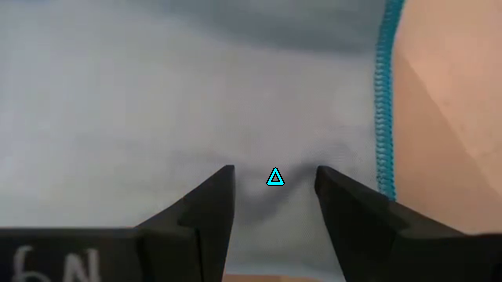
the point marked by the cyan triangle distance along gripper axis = 8 millimeters
